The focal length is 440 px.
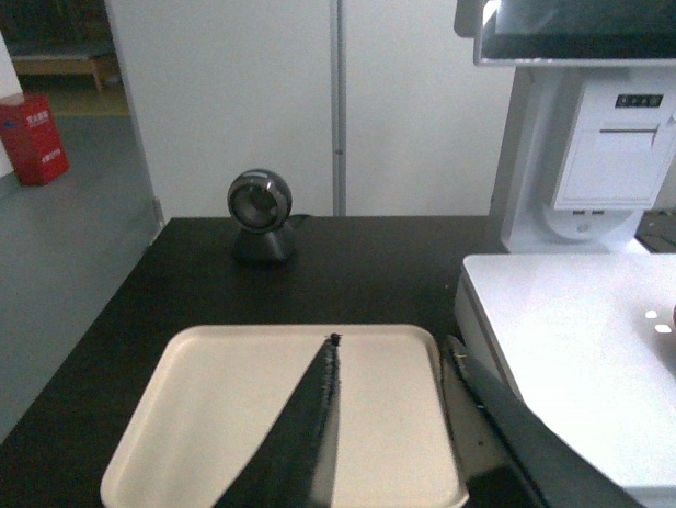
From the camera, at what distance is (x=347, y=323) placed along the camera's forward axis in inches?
21.19

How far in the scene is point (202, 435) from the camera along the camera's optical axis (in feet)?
1.33

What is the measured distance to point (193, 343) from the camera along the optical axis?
20.02 inches

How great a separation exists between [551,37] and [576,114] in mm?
91

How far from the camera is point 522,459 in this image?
0.06m

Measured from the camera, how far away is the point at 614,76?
1.446 feet

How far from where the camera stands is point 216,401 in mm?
439

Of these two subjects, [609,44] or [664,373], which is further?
[609,44]

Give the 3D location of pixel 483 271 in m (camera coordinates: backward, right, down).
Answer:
(-0.472, 0.158, 0.019)

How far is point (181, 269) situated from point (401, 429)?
404 millimetres

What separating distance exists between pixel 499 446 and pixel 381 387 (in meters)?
0.39

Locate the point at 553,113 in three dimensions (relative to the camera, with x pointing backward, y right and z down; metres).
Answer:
(-0.489, 0.243, -0.158)

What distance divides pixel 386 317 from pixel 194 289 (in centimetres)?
26.4

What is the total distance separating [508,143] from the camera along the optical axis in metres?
0.56

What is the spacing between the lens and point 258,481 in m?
0.06

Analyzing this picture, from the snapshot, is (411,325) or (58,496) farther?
(411,325)

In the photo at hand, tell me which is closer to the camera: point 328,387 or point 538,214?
point 328,387

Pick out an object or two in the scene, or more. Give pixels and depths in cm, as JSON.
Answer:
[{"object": "beige tray", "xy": [230, 417], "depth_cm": 42.1}]
